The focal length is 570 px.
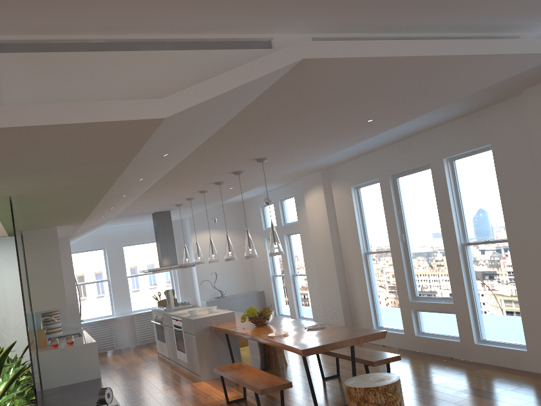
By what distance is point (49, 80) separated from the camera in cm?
250

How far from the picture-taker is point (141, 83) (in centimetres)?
266

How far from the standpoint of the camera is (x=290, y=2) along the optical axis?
8.59ft

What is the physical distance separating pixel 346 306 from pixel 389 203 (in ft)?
6.79

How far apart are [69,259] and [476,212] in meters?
6.28

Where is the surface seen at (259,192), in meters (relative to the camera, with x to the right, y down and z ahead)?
(-0.22, -0.20, 11.00)

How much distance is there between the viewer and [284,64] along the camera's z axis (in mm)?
2817

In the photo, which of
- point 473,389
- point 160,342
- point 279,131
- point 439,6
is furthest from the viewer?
point 160,342

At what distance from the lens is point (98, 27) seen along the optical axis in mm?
2538

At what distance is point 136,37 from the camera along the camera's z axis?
8.80 feet

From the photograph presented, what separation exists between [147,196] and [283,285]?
4.76 m

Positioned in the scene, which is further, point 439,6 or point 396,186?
point 396,186

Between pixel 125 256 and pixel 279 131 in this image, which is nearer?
pixel 279 131

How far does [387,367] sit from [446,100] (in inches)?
110

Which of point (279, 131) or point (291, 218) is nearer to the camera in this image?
point (279, 131)

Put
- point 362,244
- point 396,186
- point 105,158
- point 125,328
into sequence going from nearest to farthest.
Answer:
point 105,158 < point 396,186 < point 362,244 < point 125,328

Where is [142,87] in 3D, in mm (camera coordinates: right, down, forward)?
(-597, -539, 2662)

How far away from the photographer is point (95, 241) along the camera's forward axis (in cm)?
1189

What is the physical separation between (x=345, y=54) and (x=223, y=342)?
18.1ft

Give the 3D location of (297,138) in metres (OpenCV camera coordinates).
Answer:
(0.23, -0.56, 4.98)

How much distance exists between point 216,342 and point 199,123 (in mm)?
4956

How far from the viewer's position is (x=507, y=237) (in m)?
5.90

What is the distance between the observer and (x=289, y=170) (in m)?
7.05
